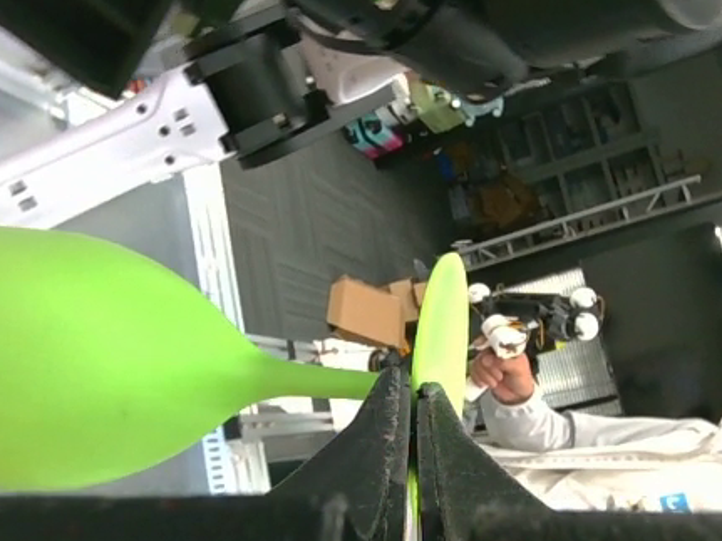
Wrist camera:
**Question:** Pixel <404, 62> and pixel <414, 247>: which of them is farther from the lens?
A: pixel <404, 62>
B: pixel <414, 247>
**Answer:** B

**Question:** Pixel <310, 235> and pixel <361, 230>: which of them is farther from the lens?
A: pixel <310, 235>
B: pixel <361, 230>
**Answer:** B

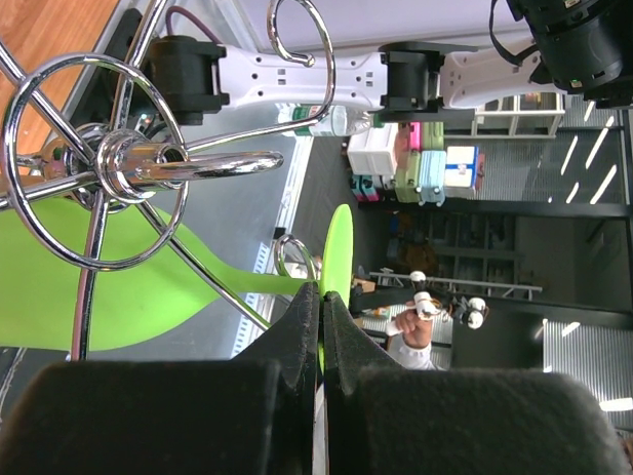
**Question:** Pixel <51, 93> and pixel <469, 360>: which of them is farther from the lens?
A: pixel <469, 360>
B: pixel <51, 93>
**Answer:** A

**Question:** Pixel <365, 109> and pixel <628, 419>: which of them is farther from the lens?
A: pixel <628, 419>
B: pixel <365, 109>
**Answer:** A

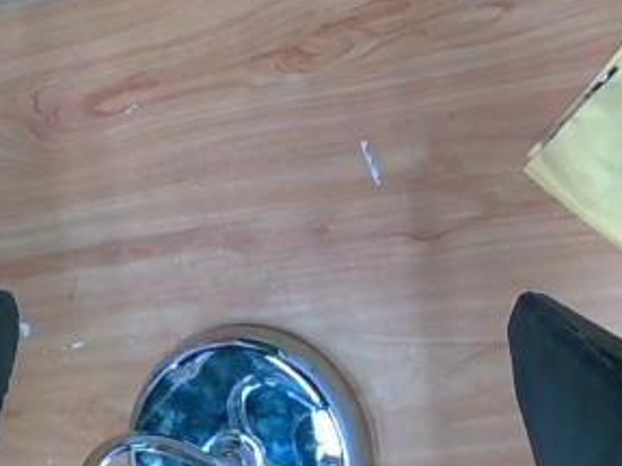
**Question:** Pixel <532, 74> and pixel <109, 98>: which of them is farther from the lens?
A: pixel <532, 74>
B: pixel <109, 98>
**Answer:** B

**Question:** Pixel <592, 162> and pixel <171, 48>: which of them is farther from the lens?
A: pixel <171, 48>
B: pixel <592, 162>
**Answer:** A

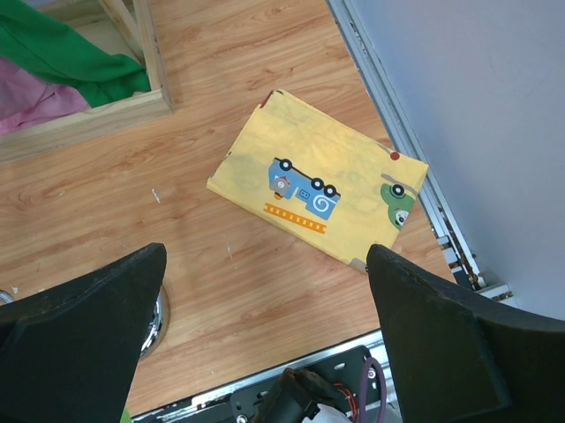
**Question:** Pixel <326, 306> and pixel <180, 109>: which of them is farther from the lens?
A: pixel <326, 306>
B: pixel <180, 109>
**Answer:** B

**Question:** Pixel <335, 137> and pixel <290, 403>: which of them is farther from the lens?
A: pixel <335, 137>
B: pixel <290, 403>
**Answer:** A

